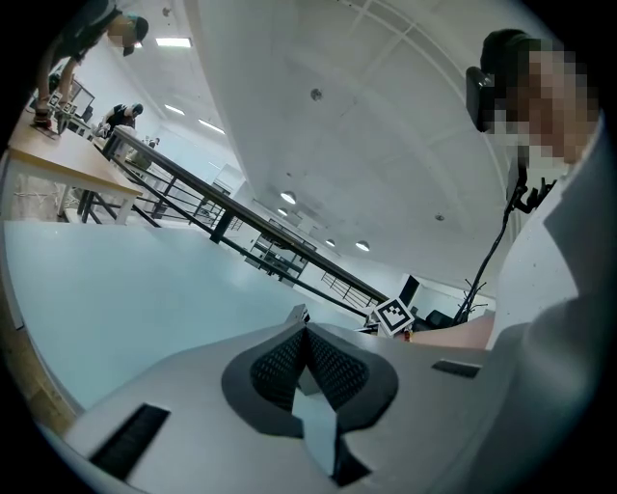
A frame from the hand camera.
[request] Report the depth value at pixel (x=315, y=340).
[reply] Roughly 8.8 centimeters.
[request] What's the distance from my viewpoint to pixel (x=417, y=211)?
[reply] It's 302.0 centimeters away.
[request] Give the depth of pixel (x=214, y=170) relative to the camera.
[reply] It's roughly 443.8 centimeters from the lens.
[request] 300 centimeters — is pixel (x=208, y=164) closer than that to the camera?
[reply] No.
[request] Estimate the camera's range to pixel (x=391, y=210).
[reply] About 356.0 centimeters from the camera.
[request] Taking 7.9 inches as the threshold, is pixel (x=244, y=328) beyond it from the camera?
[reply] Yes.
